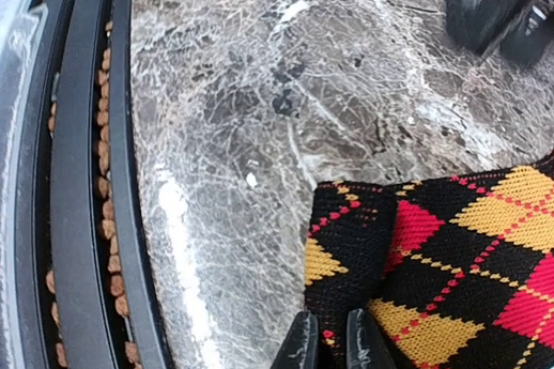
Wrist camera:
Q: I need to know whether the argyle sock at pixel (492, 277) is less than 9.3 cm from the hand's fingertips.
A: yes
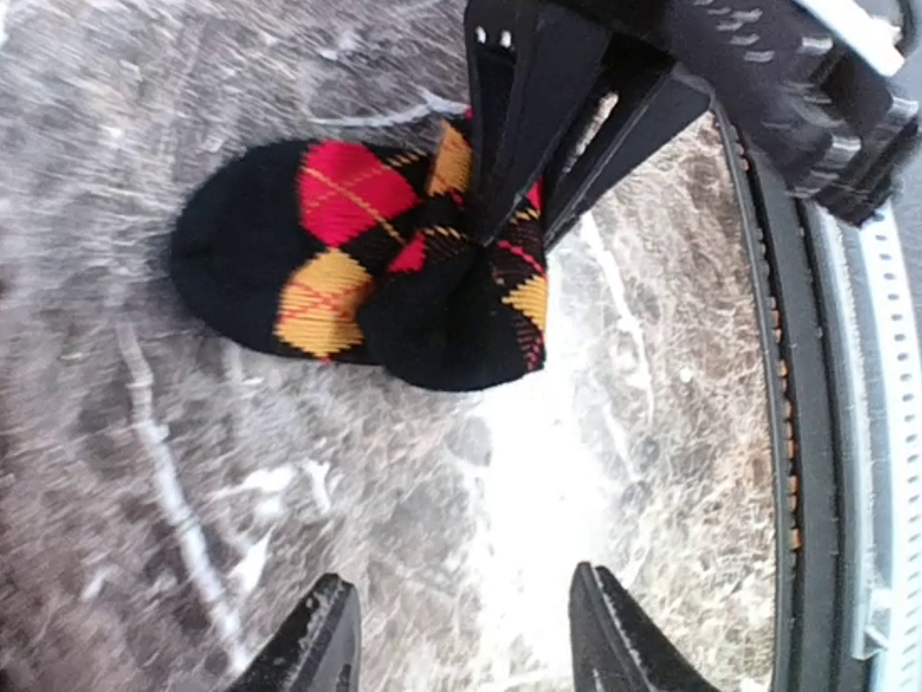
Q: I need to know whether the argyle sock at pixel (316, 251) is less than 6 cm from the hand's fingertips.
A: no
